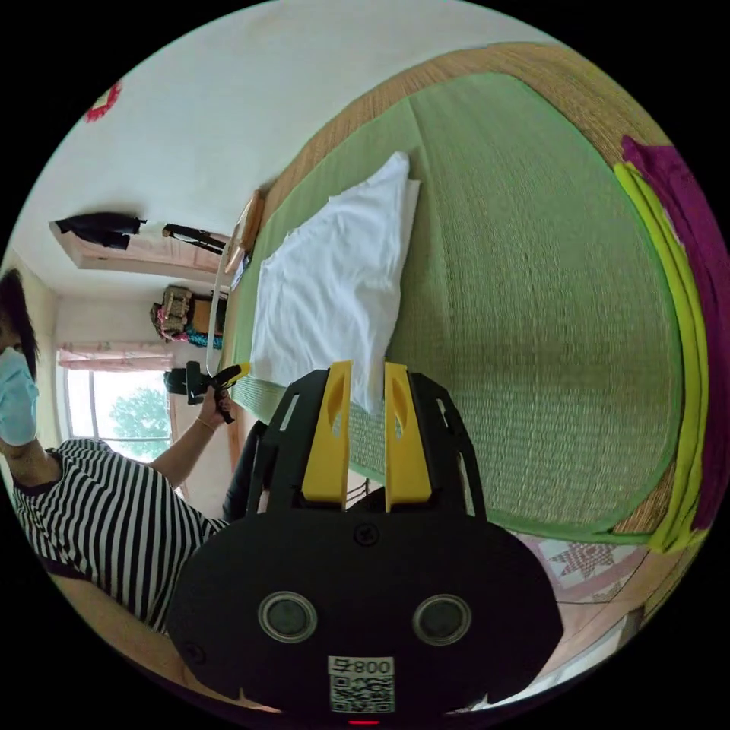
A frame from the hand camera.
The point at (467,308) is how far from the camera? A rough figure will do. Tell me briefly. Roughly 0.20 meters from the viewpoint.
Give the 3D distance separating the point at (511,475) and the point at (263,299). A rough figure will do. Tell me briefly. Roughly 0.74 meters.
What is the direct line distance between the point at (467,308) and the point at (500,253)? A rough figure will do. Tell me briefly. ~0.07 meters
What is the distance between the camera and the point at (484,358)? A rough figure will do. Tell me briefly. 0.18 meters or so.
Tell which is farther away: the point at (500,253) or the point at (256,265). Answer in a sentence. The point at (256,265) is deeper.
What is the distance between the camera and the point at (263,299)? A rough figure will do. Tell me briefly. Roughly 0.62 meters from the viewpoint.
How far into the scene is the point at (511,475), counting from the camera? A rough figure will do. Answer in a sentence. I'd say 0.15 meters.
